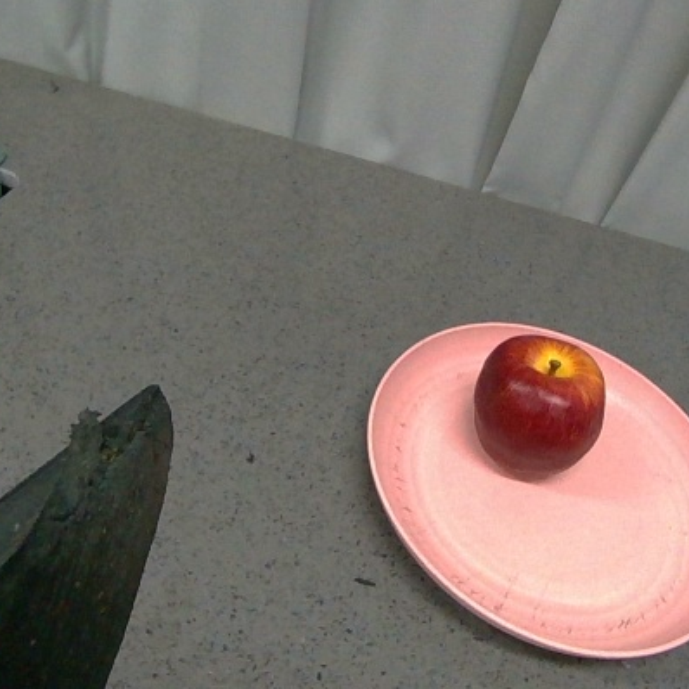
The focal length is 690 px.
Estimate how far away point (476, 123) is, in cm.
66.0
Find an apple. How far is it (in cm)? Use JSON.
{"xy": [540, 385], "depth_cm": 38.2}
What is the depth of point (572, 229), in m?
0.684
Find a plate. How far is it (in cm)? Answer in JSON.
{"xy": [610, 558], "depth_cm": 38.7}
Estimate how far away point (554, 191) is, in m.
0.696
